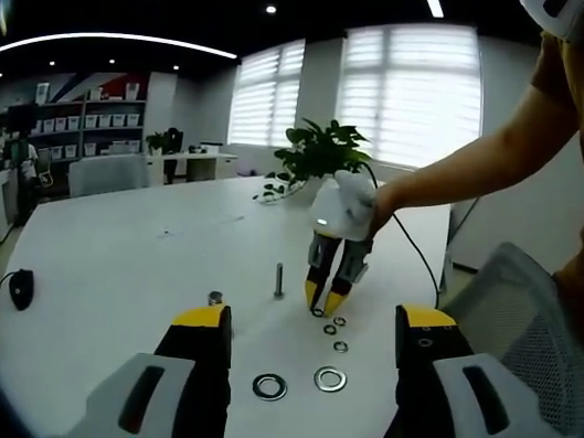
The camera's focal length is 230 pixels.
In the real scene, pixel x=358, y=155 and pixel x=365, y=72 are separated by two hundred three centimetres, point to point.
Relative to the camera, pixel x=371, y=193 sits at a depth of twenty-three centimetres.
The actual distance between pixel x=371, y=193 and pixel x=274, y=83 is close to three hundred seventy-six centimetres.
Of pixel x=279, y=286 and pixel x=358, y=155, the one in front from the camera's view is pixel x=279, y=286.
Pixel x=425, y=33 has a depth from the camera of one hundred sixty-five centimetres.
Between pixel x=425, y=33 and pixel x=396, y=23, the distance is thirty-nine centimetres.
